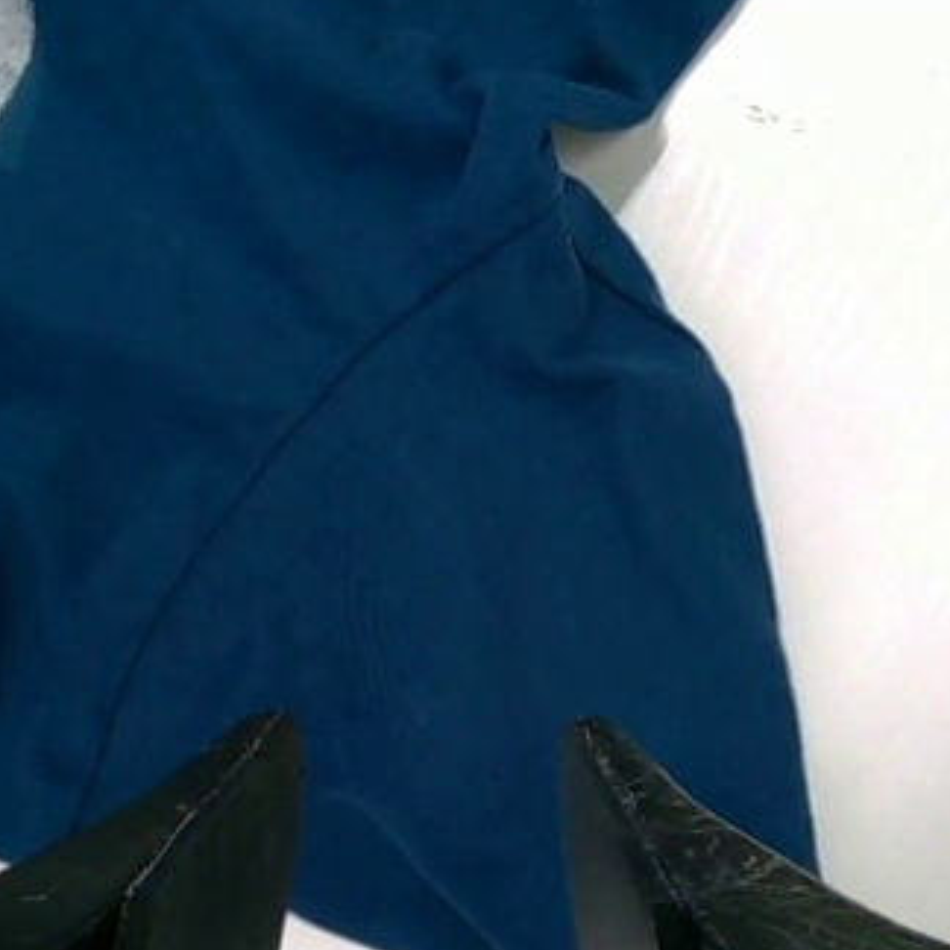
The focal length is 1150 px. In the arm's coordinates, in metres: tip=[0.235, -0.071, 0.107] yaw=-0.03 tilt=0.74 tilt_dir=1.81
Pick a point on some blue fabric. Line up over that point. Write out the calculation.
Blue fabric: at (148, 414)
Spot straight below the gripper: (535, 618)
Offset right in the image ≈ -0.084 m
Offset up in the image ≈ 0.041 m
Image right, in the arm's axes = (cos(yaw), sin(yaw)) = (cos(-0.03), sin(-0.03)) = (1.000, -0.030)
Image up, in the arm's axes = (-sin(yaw), cos(yaw)) = (0.030, 1.000)
Move = offset right × image right + offset up × image up = -0.084 × (1.000, -0.030) + 0.041 × (0.030, 1.000) = (-0.083, 0.044) m
New position = tip + move = (0.235, -0.071) + (-0.083, 0.044) = (0.152, -0.027) m
Distance to move = √((-0.083)² + 0.044²) = 0.094 m
Lined up before moving (within 0.02 m)? 0.094 ≥ 0.02, so no
